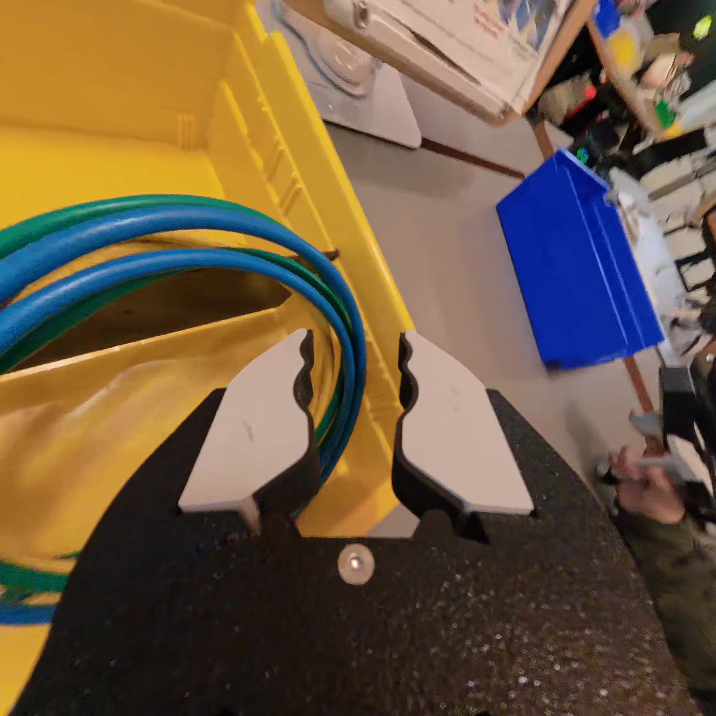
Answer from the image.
Between pixel (666, 613) and pixel (83, 87), what's the distance (metres)? A rough figure will do. The 3D distance between pixel (666, 613) and pixel (83, 87) comes to 0.76 m.
Between the yellow bin at pixel (116, 96) and pixel (45, 441), what's the distance (metres)? A rough figure will do. The 3D distance between the yellow bin at pixel (116, 96) and pixel (45, 441) comes to 0.19 m.
Between pixel (645, 547) and pixel (597, 264), what's the distance (metres)? A rough figure will do. The 3D distance between pixel (645, 547) and pixel (597, 264) comes to 0.38 m.
Between pixel (27, 534) and pixel (137, 30), what's the distance (metres)? A rough figure will do. The 3D distance between pixel (27, 534) and pixel (137, 30) comes to 0.24 m.
What's the camera's distance to pixel (45, 441) (metres)? A rough figure will do. In camera coordinates, pixel (45, 441) has a depth of 0.14 m.
Can you tell how far the yellow bin at pixel (116, 96) is from the camera (metres)? A rough figure will do. The range from the camera to the yellow bin at pixel (116, 96) is 0.17 m.
Range to pixel (645, 547) (metres)? A rough figure will do. The camera sees pixel (645, 547) at a depth of 0.40 m.
Tell me the distance from the viewpoint to pixel (83, 87). I need it in metres. A rough figure will do. From the viewpoint of this photo, pixel (83, 87) is 0.16 m away.
